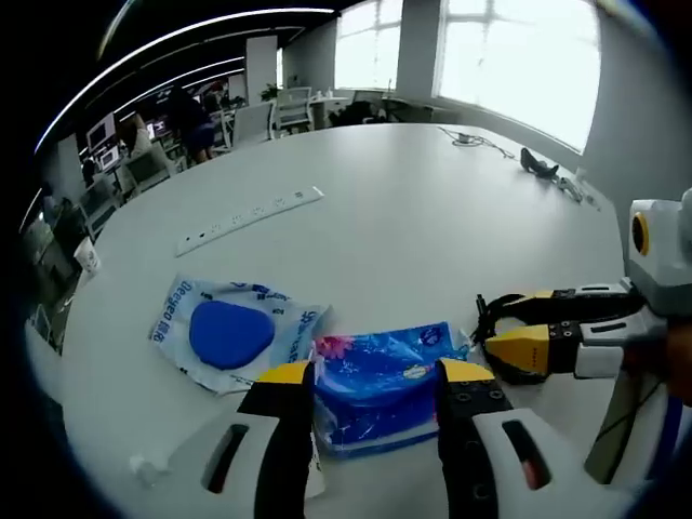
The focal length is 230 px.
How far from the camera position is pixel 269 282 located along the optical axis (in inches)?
10.14

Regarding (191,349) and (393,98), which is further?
(393,98)

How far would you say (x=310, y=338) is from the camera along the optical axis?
0.191m

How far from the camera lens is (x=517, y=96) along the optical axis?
131.3cm

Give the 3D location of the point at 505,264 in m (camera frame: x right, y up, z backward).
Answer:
(0.205, 0.003, -0.296)

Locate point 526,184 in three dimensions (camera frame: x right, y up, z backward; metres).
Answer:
(0.500, 0.258, -0.561)

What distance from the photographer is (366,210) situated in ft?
1.231

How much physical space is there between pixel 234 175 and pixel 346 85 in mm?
3764

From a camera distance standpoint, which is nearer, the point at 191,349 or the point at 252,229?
the point at 191,349

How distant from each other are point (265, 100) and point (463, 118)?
2.631 metres

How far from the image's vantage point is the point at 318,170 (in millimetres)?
501

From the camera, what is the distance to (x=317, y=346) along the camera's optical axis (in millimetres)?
190

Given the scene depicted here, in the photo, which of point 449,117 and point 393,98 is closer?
point 449,117

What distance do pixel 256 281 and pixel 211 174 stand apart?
20.77 inches

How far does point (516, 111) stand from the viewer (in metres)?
1.419

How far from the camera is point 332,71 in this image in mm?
3038

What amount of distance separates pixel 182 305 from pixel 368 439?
0.820 feet

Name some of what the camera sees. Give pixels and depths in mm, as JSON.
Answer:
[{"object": "blue tissue pack", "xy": [378, 384], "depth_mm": 159}, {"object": "white power strip", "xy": [248, 218], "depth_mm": 354}, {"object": "big white table", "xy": [433, 216], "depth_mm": 370}]
